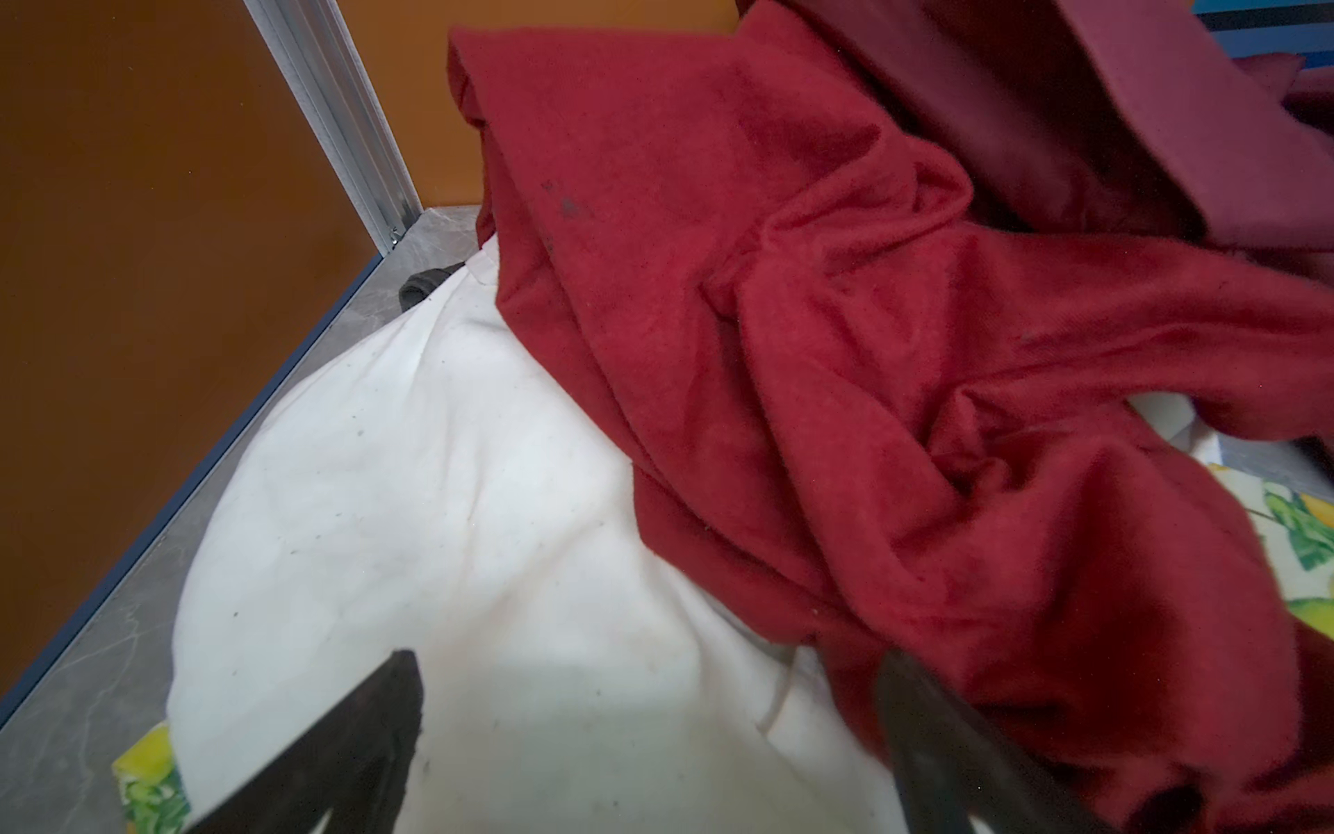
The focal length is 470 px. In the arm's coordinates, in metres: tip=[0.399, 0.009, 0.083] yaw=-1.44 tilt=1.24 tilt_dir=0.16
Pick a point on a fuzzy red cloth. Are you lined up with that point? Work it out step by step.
Fuzzy red cloth: pixel (866, 362)
Going straight down, the gripper lands at: (660, 722)
Error right in the picture ~ 0.061 m
Error up in the picture ~ 0.068 m
Picture right, in the arm's axes = (cos(yaw), sin(yaw)) = (cos(-1.44), sin(-1.44)) = (0.130, -0.991)
Picture up, in the arm's axes = (-sin(yaw), cos(yaw)) = (0.991, 0.130)
Move = error right * picture right + error up * picture up = 0.061 * (0.130, -0.991) + 0.068 * (0.991, 0.130) = (0.075, -0.052) m
Target = tip + move = (0.399, 0.009) + (0.075, -0.052) = (0.474, -0.043) m
Length of the move = sqrt(0.075**2 + (-0.052)**2) = 0.091 m
Lined up (within 0.02 m)? 0.091 >= 0.02, so no
